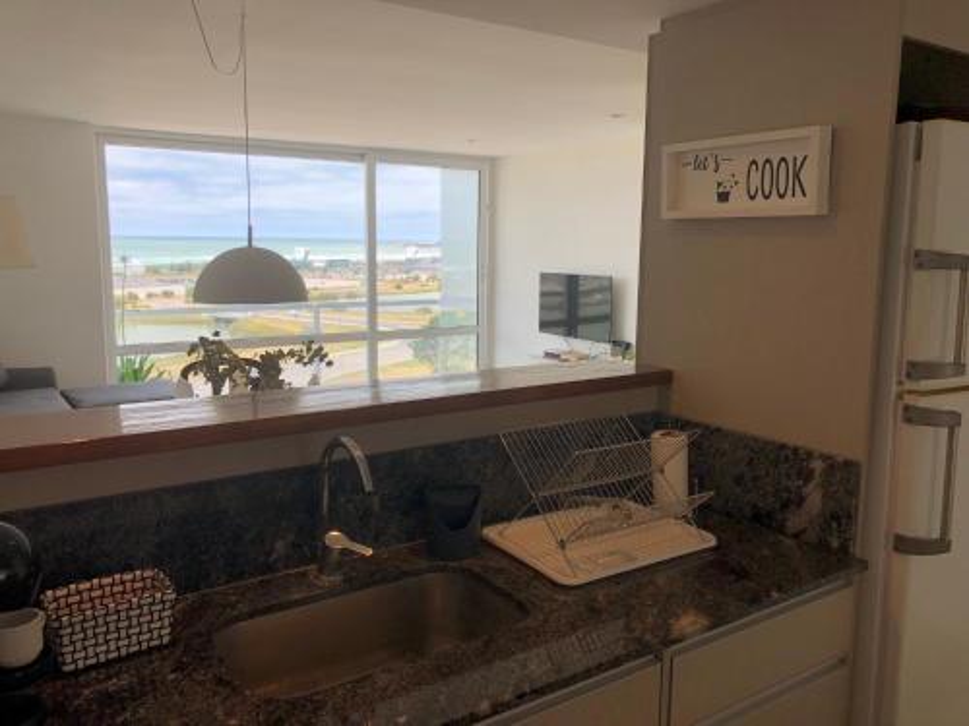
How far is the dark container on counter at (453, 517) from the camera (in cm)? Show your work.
Endpoints: (453, 484), (453, 560)
Physical size ≈ 16.2 cm
Apparent size = 560 - 484 = 76 px
Focal length ≈ 780 px
Depth = focal length · physical size / apparent size = 780 · 16.2 / 76 = 166.3 cm
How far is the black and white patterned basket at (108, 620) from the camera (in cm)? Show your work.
Endpoints: (48, 634), (176, 597)
Physical size ≈ 21.6 cm
Apparent size = √((176 - 48)² + (634 - 597)²) = 133 px
Depth = focal length · physical size / apparent size = 780 · 21.6 / 133 = 126.7 cm
